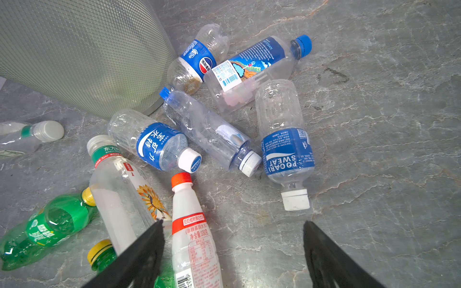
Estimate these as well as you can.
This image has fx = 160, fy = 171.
Prompt: Picture this frame reflected across its vertical center line. On which side of the red-capped white bottle @ (196, 262), left or right, does the green bottle @ (77, 204) land?
Response: right

Prompt: Should a gripper that must stay clear of the green bottle @ (77, 204) avoid moving right from the red-capped white bottle @ (196, 262), as seen by the camera?
Response: no

